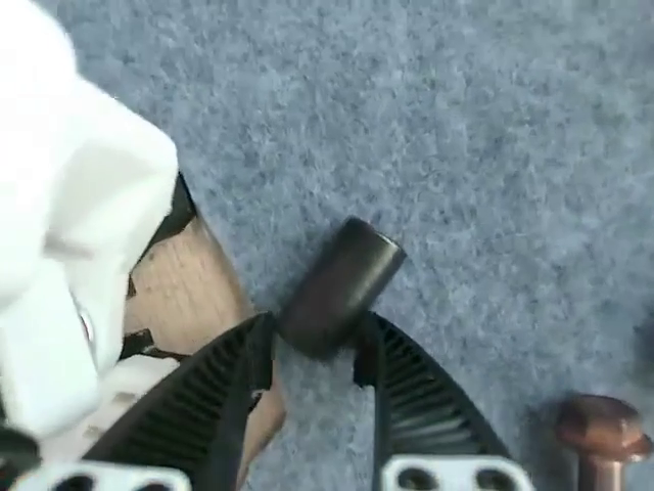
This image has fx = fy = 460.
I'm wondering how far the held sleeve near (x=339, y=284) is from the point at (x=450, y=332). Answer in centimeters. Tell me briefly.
About 3.4 cm.
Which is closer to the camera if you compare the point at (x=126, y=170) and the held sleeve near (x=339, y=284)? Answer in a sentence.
It's the point at (x=126, y=170).
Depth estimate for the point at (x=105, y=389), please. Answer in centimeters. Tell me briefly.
Looks like 11.1 cm.
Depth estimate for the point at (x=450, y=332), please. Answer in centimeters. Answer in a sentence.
The camera is 12.9 cm from the point at (x=450, y=332).
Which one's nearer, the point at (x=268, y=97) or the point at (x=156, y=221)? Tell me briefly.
Going with the point at (x=156, y=221).
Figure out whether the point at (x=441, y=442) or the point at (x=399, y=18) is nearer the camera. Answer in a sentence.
The point at (x=441, y=442) is nearer the lens.
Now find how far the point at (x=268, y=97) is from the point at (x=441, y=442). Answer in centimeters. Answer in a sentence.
I'd say 10.1 cm.
